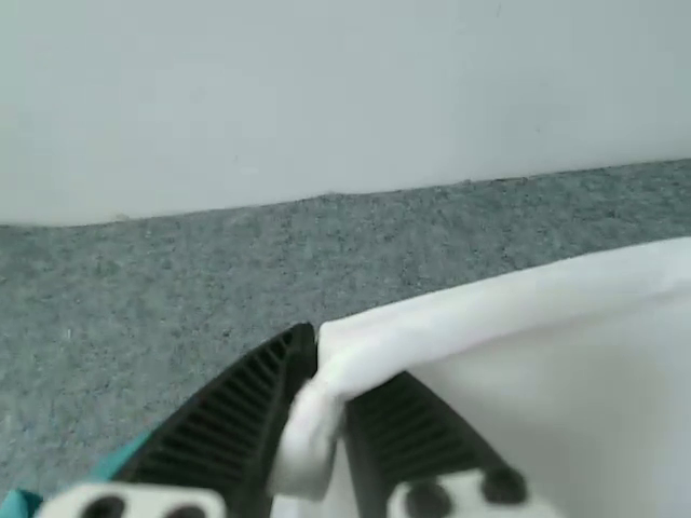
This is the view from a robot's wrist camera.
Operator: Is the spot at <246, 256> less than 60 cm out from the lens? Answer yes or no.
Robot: Yes
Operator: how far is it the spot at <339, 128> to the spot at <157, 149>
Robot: About 14.2 cm
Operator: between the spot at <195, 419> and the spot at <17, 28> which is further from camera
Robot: The spot at <17, 28>
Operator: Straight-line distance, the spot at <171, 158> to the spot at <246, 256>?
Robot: About 9.9 cm
